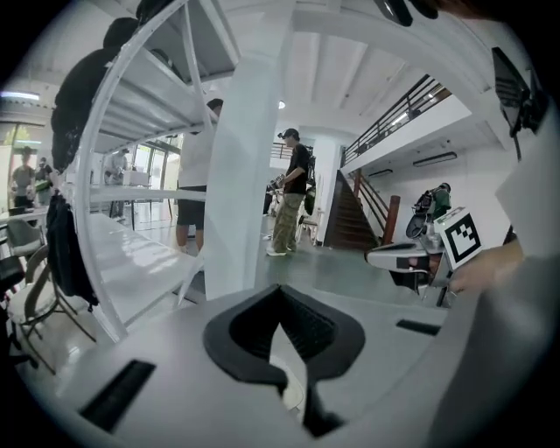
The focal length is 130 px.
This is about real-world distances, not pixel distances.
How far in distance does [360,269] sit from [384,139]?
123.51 inches

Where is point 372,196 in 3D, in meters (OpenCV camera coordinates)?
(2.562, -0.683, 3.136)

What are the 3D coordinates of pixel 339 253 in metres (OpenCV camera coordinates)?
(1.053, 0.561, 2.149)

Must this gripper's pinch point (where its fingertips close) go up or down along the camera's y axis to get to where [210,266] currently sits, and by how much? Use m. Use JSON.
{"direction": "down", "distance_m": 0.163}

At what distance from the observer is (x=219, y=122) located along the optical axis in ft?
1.502

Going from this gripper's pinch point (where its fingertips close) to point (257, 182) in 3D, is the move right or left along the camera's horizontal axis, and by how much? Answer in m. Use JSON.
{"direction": "left", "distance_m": 0.096}

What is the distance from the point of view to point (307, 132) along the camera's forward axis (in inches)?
217.20

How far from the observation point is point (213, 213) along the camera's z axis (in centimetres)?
52.5

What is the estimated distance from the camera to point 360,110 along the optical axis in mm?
4516

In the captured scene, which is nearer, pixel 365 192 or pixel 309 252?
pixel 309 252

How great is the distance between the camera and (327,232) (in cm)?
241.9

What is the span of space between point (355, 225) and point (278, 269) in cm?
243.2

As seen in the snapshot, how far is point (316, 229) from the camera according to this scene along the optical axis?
255.1 cm

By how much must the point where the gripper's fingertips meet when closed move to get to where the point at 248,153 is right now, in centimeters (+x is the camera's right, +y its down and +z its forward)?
(-12.3, -31.5, 35.9)

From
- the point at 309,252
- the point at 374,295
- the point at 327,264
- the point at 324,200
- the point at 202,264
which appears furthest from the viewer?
the point at 324,200

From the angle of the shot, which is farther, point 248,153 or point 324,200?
point 324,200

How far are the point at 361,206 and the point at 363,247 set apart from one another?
1.748 m

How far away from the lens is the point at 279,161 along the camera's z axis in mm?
5811

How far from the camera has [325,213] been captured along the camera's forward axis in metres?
2.347

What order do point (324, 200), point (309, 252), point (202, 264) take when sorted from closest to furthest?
point (202, 264)
point (309, 252)
point (324, 200)

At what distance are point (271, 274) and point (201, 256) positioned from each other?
0.821m

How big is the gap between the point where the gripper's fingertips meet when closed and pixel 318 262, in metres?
1.771

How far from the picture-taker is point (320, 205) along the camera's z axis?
2.664 m

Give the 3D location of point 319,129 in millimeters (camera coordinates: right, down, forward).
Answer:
(1960, -4373, 5404)

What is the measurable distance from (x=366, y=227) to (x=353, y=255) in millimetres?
1176

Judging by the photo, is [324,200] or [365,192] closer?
[324,200]

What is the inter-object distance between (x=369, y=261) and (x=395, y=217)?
3.034m
